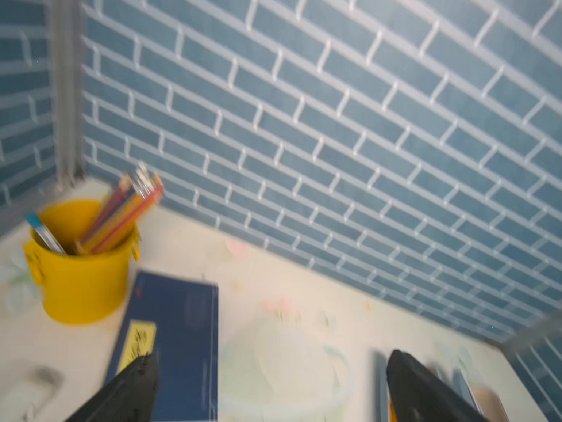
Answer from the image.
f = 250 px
By how much, and which way, is the yellow cup at (81,283) off to the side of the gripper (centimetres)? No need to be exact. Tell me briefly.
Estimate: 21 cm left.
What is the forward (approach-axis) distance from the jaw tips to the yellow cup at (81,283) (centimetres)? No need to be exact. Tell me briefly.
Roughly 14 cm ahead of the tips.
